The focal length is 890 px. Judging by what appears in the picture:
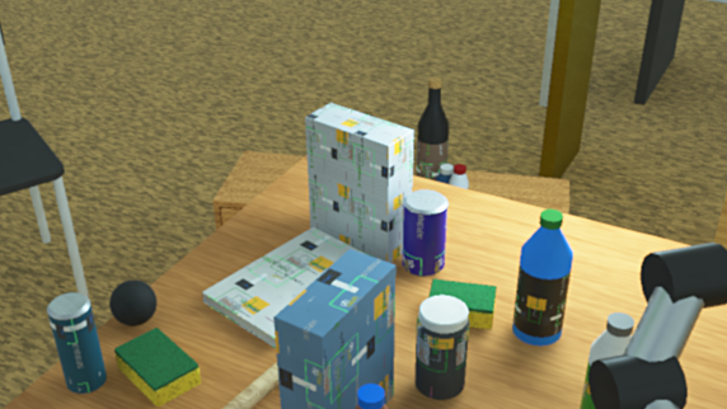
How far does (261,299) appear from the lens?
51.28 inches

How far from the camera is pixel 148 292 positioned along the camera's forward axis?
4.132ft

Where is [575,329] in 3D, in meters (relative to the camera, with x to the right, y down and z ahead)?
(0.300, 0.178, 1.270)

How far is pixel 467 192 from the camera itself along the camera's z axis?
159.2cm

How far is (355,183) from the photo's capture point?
4.493 ft

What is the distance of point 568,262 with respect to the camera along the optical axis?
3.865 ft

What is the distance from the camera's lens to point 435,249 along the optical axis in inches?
53.19

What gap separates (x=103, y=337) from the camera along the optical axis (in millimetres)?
1262

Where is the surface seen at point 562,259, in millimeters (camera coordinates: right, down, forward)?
(260, 72, 1173)

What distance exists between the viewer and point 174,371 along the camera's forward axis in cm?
114.9

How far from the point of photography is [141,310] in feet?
4.094

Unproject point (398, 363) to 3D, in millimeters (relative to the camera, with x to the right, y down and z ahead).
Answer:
(48, 217, 1211)
